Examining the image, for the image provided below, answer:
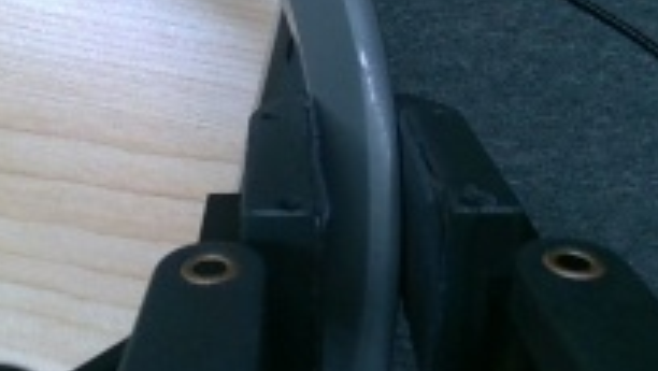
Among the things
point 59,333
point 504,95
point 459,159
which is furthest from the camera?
point 504,95

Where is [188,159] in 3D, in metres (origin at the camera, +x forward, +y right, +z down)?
(0.172, -0.035, -0.007)

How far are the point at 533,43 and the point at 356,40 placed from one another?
2.675 feet

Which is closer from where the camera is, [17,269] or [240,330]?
[240,330]

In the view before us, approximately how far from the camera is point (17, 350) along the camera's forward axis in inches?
6.54

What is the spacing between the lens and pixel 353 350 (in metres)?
0.096

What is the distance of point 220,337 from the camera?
63 mm

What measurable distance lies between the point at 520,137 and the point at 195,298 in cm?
81.2

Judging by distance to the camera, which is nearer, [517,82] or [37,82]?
[37,82]

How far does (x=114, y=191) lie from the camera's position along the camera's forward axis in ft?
0.566

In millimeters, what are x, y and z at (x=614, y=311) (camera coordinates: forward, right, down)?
(67, 26, 11)

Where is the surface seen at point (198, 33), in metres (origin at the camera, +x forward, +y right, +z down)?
(0.180, -0.034, -0.040)

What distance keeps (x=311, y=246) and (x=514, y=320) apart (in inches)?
0.88

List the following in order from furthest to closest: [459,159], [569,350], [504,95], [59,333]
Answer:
[504,95], [59,333], [459,159], [569,350]

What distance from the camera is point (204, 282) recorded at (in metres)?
0.070

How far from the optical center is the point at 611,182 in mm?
823

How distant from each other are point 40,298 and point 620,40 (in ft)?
2.733

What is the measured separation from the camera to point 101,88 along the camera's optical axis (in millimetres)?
179

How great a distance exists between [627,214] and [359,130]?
78.9 centimetres

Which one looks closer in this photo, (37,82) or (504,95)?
(37,82)

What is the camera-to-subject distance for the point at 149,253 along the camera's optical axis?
0.168 m

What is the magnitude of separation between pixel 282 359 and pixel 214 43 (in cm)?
11.4

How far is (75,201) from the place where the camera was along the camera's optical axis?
173 mm
